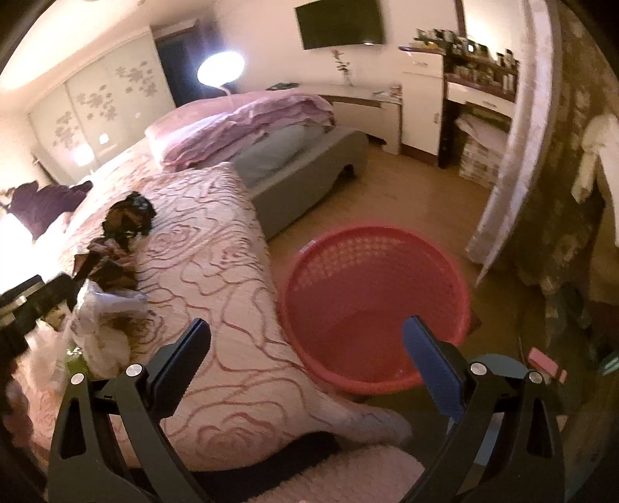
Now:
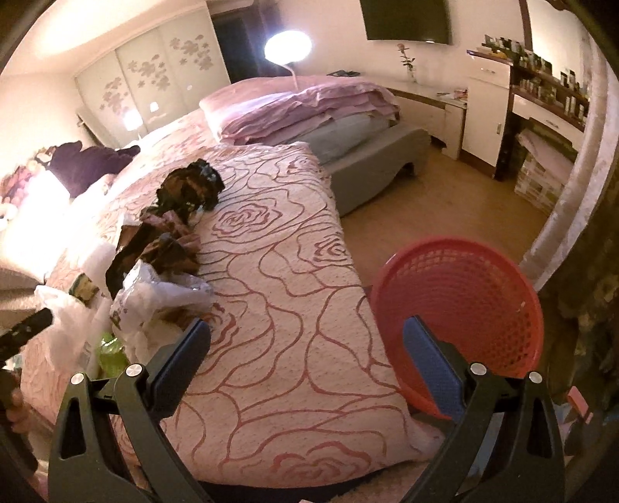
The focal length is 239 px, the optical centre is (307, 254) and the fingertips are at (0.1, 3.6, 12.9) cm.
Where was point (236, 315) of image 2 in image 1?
[164, 317]
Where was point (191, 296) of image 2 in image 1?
[127, 303]
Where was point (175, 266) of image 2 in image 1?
[116, 283]
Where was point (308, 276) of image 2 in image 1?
[216, 277]
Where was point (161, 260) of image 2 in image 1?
[104, 279]
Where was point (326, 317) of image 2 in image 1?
[229, 308]
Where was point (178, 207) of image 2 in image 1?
[119, 235]
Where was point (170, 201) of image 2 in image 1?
[113, 231]
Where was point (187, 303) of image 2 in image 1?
[125, 311]
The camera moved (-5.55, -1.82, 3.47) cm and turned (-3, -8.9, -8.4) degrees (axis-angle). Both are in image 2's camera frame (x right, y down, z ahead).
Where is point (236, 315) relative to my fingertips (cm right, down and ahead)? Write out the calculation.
Same point in image 1: (164, 317)
Lens distortion: too large to triangulate
Estimated depth ~ 18.4 cm
Right of the camera ~ -5.7 cm
Down from the camera ~ 4.9 cm
Offset = (right, down, depth) - fingertips = (-5.7, 4.9, 18.4) - (0.1, 3.6, 12.9) = (-5.8, 1.3, 5.5) cm
Between the fingers? no
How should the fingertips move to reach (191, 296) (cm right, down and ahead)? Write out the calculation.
Same point in image 1: (127, 303)
Lens distortion: noticeable, but triangulation still works here
With the camera's turn undone = (127, 303) rotated by (3, 8.9, 8.4) degrees = (177, 265)
Parallax in y = 265 - 296 = -31 px
Pixels from centre = 265 - 254 = 11 px
Depth = (focal length * move down - pixels from centre * move ahead) / parallax = (239 * (-1.82) - 11 * 3.47) / (-31) = (-434.98 - 38.17) / (-31) = -473.15 / (-31) = 15.3 cm
Right of the camera ~ -8.2 cm
Down from the camera ~ 2.9 cm
Offset = (right, down, depth) - fingertips = (-8.2, 2.9, 15.3) - (0.1, 3.6, 12.9) = (-8.3, -0.7, 2.4) cm
Between the fingers? no
